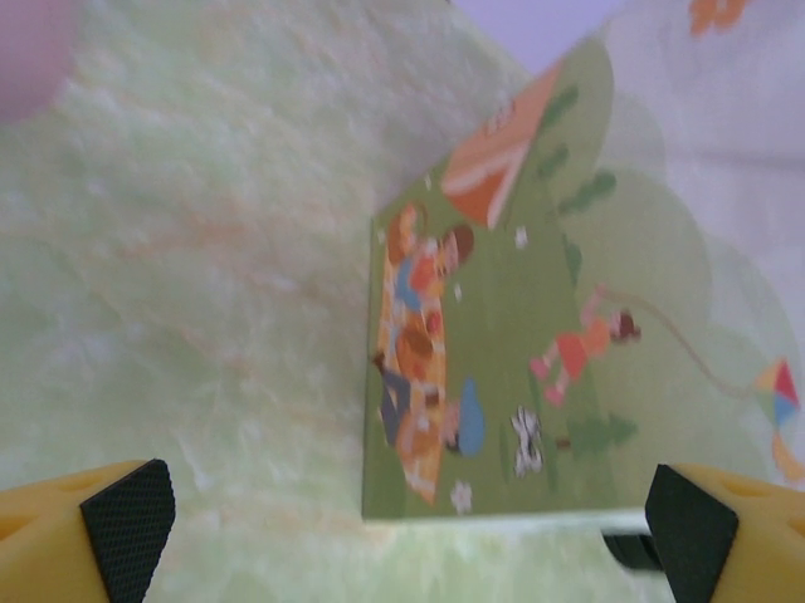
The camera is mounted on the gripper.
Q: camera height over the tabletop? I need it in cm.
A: 26.6 cm.
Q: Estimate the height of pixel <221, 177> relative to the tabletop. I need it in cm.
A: 0.0 cm.
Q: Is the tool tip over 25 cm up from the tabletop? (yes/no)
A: No.
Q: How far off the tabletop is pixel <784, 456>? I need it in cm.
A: 21.3 cm.
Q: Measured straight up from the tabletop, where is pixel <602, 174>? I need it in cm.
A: 18.2 cm.
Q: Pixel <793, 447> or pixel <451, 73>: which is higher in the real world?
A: Pixel <793, 447>.
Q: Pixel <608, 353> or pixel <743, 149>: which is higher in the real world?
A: Pixel <743, 149>.
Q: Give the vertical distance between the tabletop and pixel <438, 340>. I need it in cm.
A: 7.0 cm.
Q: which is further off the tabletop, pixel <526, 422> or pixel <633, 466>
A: Pixel <633, 466>.
